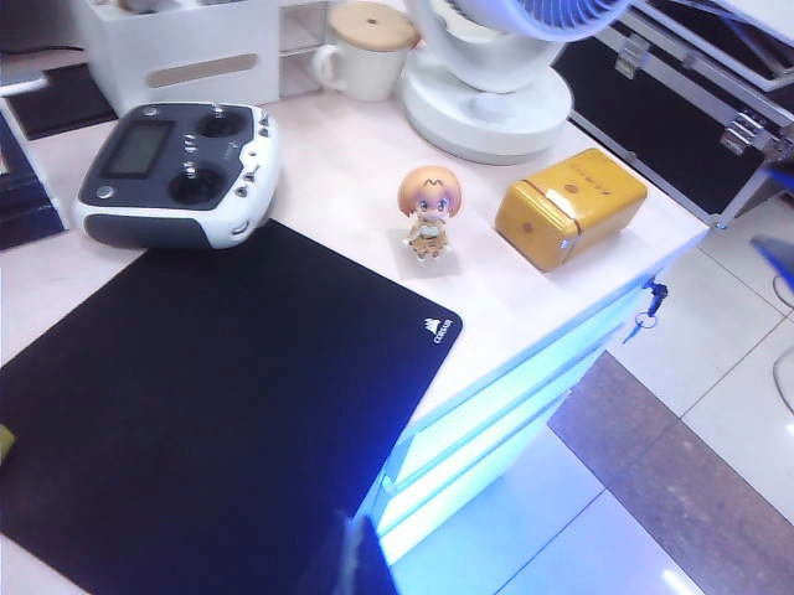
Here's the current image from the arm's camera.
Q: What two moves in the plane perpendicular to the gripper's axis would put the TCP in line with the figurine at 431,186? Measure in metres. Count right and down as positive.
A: (0.02, 0.07)
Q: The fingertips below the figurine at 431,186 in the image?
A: yes
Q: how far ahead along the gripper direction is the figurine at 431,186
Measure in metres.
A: 0.40
